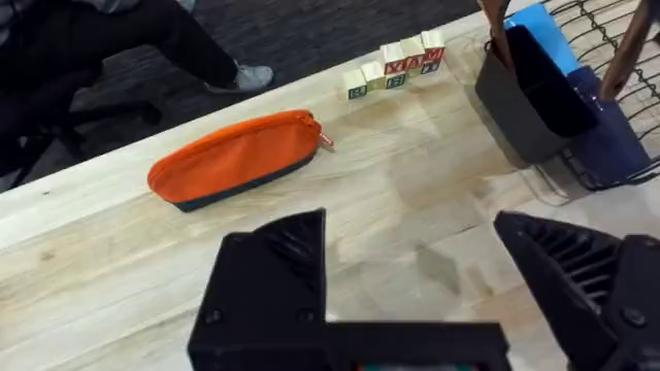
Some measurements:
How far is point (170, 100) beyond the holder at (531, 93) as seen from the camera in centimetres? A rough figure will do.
115
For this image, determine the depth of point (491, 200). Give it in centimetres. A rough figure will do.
52
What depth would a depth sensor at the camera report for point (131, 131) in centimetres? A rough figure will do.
156
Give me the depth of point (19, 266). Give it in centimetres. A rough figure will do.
53
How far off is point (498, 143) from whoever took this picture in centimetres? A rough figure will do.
55
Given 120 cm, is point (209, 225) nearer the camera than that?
Yes
